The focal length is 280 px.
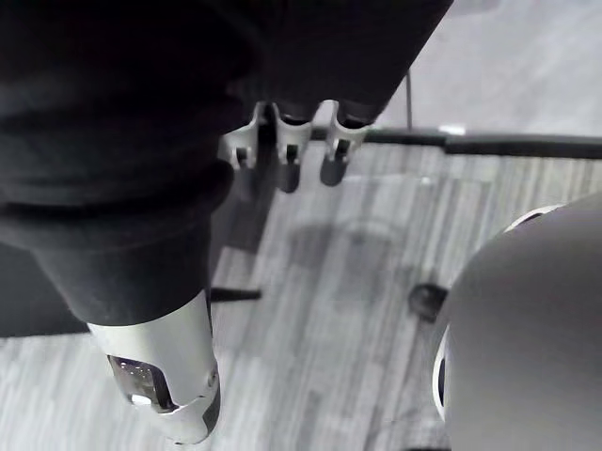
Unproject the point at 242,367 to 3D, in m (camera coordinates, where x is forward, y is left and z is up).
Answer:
(0.682, 0.124, -0.318)

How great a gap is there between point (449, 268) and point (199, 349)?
0.59 m

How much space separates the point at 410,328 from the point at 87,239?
2.012 feet

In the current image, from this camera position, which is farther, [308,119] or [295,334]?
[295,334]

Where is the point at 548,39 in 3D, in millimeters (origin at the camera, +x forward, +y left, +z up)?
(334, -309, 238)

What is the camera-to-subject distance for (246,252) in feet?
2.46

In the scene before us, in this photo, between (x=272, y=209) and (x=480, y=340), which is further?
(x=272, y=209)

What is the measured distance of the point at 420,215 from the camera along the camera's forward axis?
60.2 cm

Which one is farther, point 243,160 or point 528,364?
point 243,160

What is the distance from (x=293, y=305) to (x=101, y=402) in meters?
0.58

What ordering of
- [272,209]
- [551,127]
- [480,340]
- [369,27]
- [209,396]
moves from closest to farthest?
[369,27], [209,396], [480,340], [551,127], [272,209]

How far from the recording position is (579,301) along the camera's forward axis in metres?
0.09

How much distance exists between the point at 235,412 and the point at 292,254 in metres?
0.39

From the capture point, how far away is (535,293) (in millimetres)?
103

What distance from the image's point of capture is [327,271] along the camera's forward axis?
65.3 cm

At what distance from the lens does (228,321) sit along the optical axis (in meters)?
0.72

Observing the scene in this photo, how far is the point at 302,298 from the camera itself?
2.175ft

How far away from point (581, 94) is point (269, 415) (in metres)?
0.80

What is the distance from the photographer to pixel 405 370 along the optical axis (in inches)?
21.82

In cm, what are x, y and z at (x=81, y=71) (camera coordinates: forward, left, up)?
(3.4, 2.6, 2.0)

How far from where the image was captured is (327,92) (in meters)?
0.06

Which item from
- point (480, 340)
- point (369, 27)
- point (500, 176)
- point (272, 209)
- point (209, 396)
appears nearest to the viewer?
point (369, 27)

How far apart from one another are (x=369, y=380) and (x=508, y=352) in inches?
21.22
